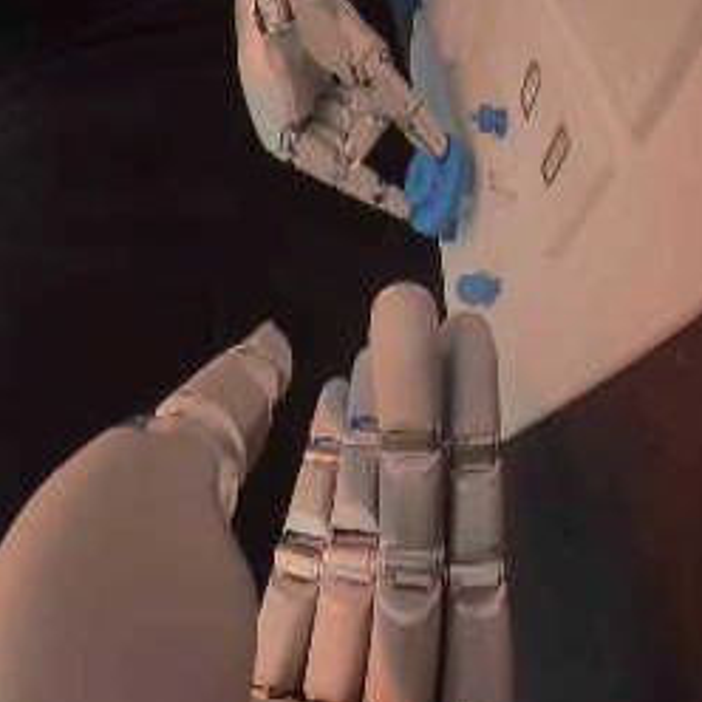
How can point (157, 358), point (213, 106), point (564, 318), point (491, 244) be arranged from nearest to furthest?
1. point (564, 318)
2. point (491, 244)
3. point (157, 358)
4. point (213, 106)

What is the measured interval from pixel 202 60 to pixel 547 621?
1.10 metres

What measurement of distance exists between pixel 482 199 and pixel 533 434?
5.15 inches

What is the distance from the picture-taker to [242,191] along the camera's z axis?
2.373ft

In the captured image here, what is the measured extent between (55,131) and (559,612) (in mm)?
1301

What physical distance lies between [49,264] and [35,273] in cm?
4.5

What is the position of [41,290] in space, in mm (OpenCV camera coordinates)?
(-666, -152, 667)

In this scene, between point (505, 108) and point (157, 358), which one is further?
point (157, 358)

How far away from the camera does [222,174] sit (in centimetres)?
74.1

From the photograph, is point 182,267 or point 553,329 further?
point 182,267

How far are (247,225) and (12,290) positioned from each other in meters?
0.59

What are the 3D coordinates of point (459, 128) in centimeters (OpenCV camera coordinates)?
(9.0, -14.0, 29.3)

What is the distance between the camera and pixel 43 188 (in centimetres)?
77.0

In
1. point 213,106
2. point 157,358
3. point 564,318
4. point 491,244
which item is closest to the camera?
point 564,318

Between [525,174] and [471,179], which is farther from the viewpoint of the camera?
[471,179]

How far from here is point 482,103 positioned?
0.25 metres

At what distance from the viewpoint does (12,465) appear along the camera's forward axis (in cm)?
52.9

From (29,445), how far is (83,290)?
284 millimetres

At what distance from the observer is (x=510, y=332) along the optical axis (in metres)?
0.23

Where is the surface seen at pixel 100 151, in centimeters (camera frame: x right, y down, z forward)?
(-57.7, -44.1, 79.2)

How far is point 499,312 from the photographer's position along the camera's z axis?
0.817ft

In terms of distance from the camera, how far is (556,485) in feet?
0.58

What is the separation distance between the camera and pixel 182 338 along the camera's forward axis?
2.028 feet
